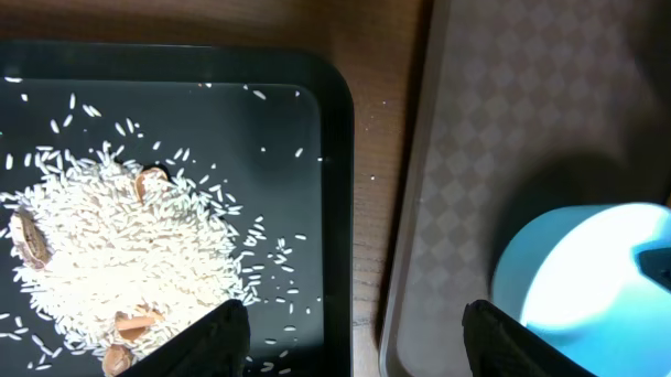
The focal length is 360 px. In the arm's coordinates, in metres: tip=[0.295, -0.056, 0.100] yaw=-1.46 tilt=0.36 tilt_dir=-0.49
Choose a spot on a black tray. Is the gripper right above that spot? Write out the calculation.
Black tray: at (140, 82)
Where the gripper would land: (313, 223)
Offset right in the picture ≈ -0.081 m
Offset up in the picture ≈ 0.072 m
Picture right, in the arm's axes = (cos(yaw), sin(yaw)) = (cos(-1.46), sin(-1.46)) = (0.111, -0.994)
Picture up, in the arm's axes = (-sin(yaw), cos(yaw)) = (0.994, 0.111)
Move = offset right · picture right + offset up · picture up = -0.081 · (0.111, -0.994) + 0.072 · (0.994, 0.111) = (0.063, 0.089) m
New position = tip + move = (0.295, -0.056) + (0.063, 0.089) = (0.358, 0.033) m
Distance to move = √(0.063² + 0.089²) = 0.109 m
Lined up (within 0.02 m)? 0.109 ≥ 0.02, so no
